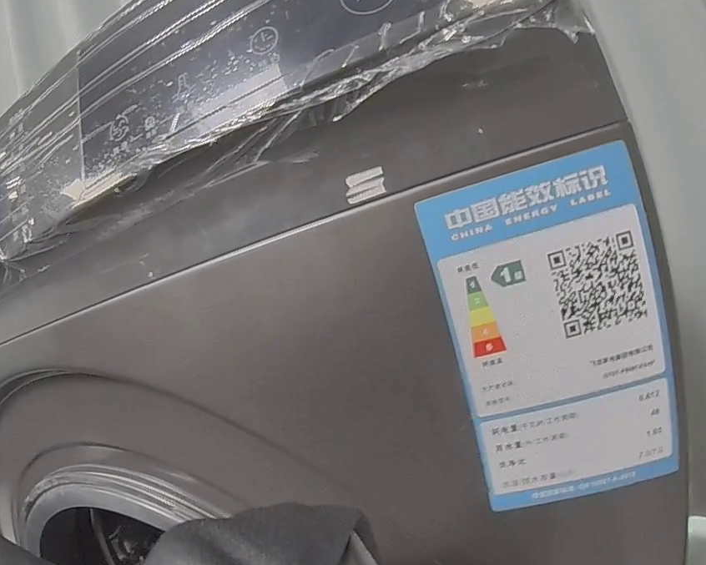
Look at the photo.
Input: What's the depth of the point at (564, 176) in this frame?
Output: 12.2 centimeters.
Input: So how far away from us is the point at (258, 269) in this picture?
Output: 15.0 centimeters.
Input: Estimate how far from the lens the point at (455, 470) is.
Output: 14.5 centimeters.
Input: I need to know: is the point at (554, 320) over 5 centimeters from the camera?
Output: Yes.
